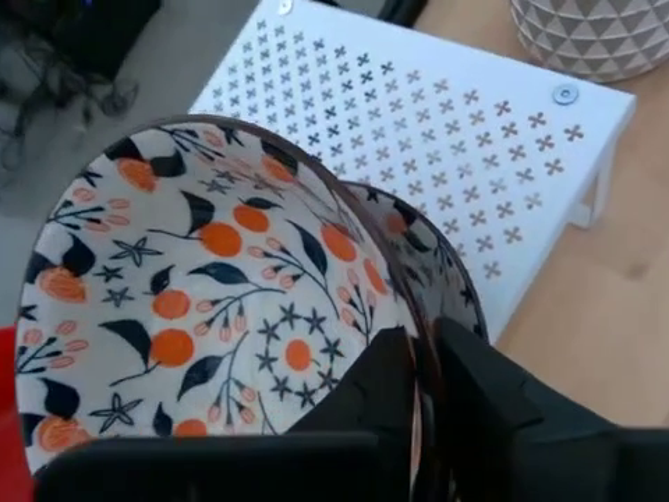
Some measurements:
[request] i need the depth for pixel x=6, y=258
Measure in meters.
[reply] 2.083
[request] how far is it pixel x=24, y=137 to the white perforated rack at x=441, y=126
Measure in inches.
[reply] 104.4
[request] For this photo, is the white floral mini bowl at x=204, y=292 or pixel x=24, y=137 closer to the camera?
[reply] white floral mini bowl at x=204, y=292
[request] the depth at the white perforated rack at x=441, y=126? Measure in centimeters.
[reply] 19.9
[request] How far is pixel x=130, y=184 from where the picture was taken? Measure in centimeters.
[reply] 14.3
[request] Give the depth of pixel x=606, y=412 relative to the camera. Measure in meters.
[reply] 0.249
